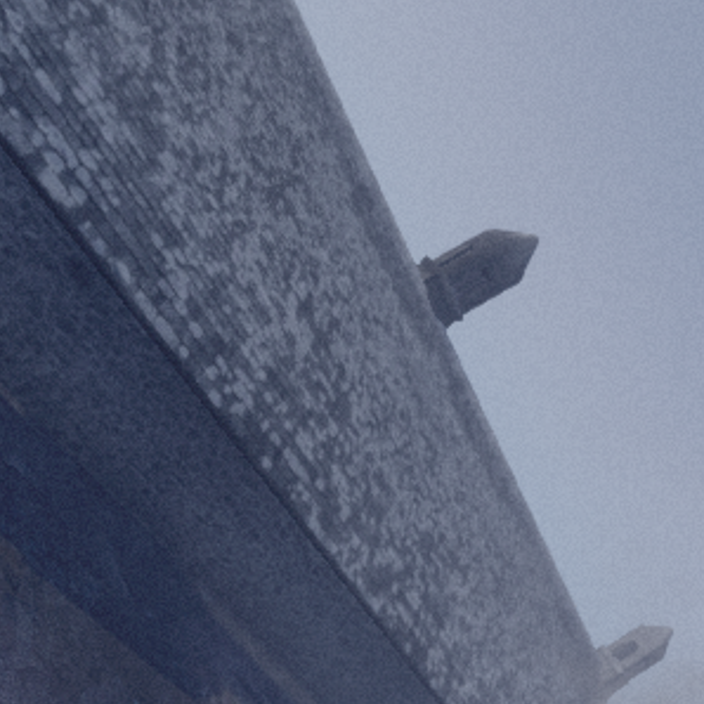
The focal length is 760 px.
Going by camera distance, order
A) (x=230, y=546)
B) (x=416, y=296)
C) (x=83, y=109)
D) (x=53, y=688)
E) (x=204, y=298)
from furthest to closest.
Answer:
(x=416, y=296)
(x=230, y=546)
(x=204, y=298)
(x=83, y=109)
(x=53, y=688)

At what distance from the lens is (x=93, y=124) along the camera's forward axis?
15437mm

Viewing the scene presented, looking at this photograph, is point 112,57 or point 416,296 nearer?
point 112,57

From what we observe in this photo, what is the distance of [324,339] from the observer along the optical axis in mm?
20075

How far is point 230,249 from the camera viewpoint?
17.7 metres

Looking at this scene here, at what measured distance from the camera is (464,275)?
24496 millimetres

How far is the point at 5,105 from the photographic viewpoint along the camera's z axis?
14182mm

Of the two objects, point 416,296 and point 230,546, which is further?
point 416,296

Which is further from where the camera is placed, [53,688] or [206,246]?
[206,246]

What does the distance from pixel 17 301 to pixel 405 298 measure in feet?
37.3

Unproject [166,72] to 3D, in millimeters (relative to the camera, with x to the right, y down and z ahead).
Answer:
(-3403, -5322, 16946)

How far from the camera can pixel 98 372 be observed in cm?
1609

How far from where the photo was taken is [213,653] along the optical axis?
16.6 metres

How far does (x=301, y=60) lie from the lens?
20721 mm

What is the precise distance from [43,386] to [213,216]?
4.86 m

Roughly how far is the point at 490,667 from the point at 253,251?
16619mm

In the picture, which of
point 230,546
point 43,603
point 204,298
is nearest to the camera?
point 43,603

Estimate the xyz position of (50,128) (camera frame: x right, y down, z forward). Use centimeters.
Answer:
(-486, -359, 1476)

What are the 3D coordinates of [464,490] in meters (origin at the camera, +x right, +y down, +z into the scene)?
(3.91, 4.79, 25.37)

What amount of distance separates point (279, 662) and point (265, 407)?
7550 mm

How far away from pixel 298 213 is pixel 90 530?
29.5 ft

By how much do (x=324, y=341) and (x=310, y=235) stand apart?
2638mm

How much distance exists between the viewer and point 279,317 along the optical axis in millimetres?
18715
